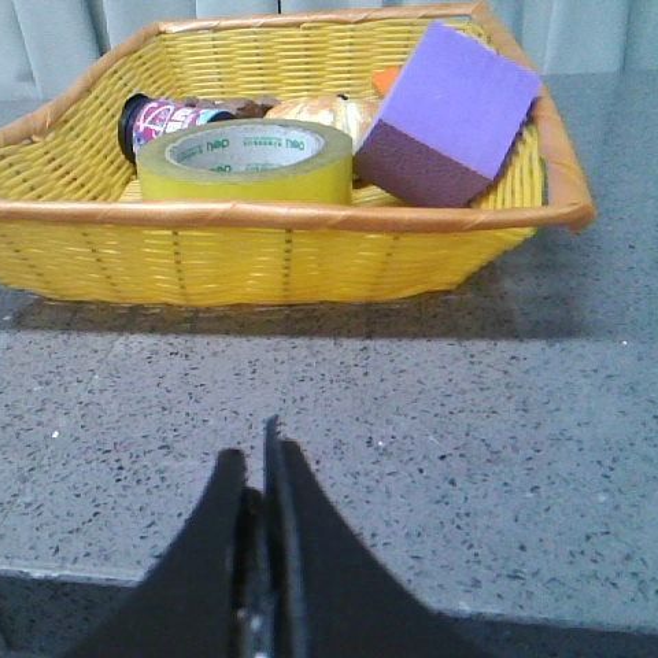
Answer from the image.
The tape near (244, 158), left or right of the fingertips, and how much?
7 mm to the left
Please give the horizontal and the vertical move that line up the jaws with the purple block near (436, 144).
82 mm to the right, then 34 mm up
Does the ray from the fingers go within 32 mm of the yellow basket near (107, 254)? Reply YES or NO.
NO
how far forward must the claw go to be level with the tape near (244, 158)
roughly 300 mm
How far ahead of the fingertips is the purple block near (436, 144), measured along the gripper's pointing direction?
roughly 220 mm
